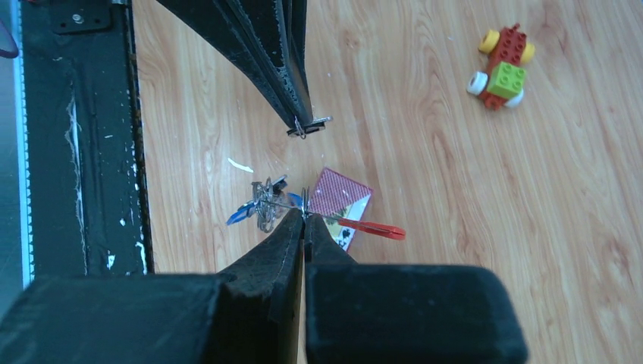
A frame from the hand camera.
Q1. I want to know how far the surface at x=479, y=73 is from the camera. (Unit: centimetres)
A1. around 40.5 cm

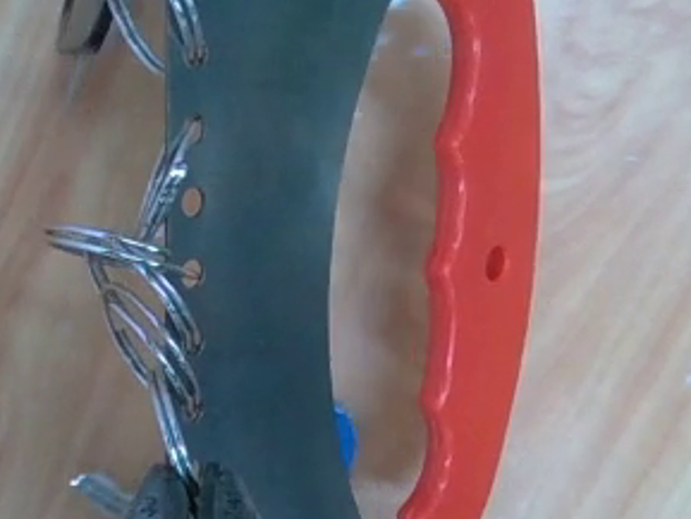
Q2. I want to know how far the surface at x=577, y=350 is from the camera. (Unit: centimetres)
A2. around 23.1 cm

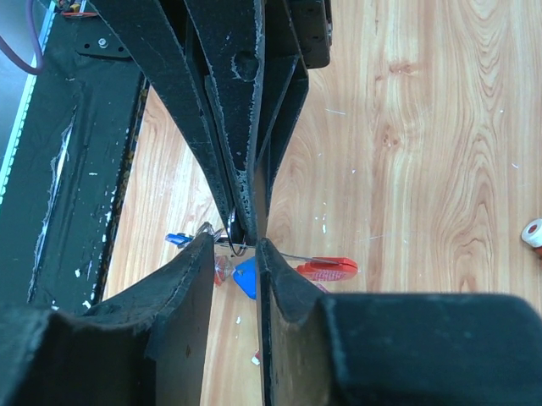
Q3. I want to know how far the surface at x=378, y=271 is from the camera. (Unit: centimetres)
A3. around 37.3 cm

